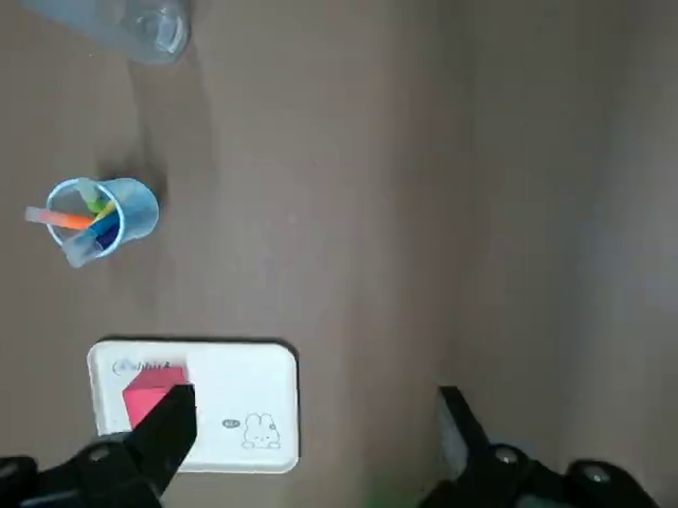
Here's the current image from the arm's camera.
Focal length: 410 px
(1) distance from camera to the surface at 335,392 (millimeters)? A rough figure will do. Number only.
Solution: 615
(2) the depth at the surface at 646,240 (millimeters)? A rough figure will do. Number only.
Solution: 557
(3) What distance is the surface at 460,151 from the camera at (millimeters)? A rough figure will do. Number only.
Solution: 534
